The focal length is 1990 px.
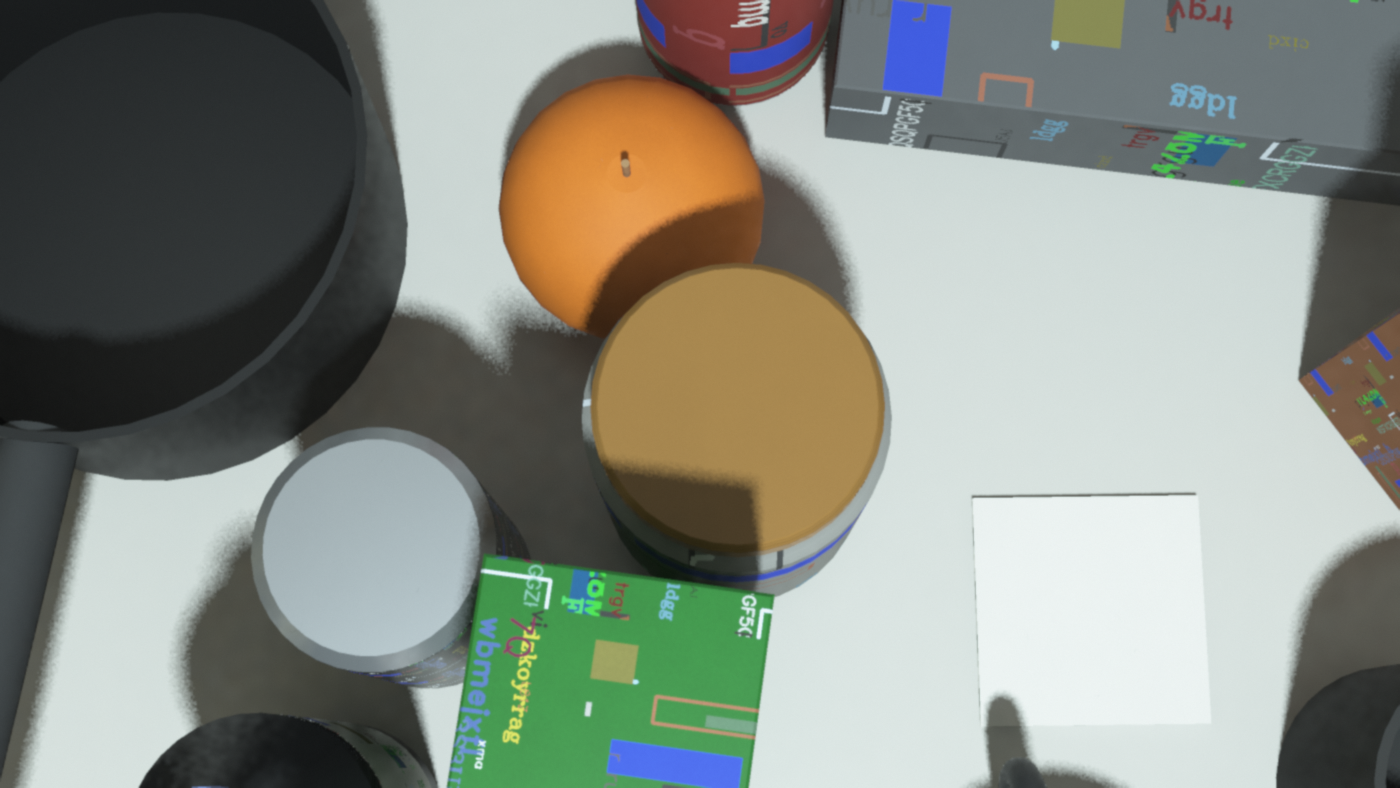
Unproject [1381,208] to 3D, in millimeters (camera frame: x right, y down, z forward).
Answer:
(230, -63, 672)

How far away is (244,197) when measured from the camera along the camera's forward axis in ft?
2.201

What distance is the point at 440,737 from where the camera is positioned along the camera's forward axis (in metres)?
0.641

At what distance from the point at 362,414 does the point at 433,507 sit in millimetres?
137

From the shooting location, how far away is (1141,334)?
664 millimetres

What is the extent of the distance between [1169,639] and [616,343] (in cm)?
22.8

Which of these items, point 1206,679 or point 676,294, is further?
point 1206,679

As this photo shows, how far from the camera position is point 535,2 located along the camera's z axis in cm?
68.7

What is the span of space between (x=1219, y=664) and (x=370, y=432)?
289mm

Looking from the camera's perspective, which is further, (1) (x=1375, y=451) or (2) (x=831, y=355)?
(1) (x=1375, y=451)

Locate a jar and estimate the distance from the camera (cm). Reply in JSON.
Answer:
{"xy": [736, 427], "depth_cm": 52.4}

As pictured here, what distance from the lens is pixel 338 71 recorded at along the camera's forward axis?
65.6cm

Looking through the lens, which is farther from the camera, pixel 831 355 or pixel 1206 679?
pixel 1206 679

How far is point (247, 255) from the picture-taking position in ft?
2.189

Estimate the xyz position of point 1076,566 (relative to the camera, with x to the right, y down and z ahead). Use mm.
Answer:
(122, 56, 647)

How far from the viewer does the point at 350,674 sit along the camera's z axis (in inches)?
25.41

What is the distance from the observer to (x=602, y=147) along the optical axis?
23.53 inches

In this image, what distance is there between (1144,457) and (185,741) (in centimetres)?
32.1
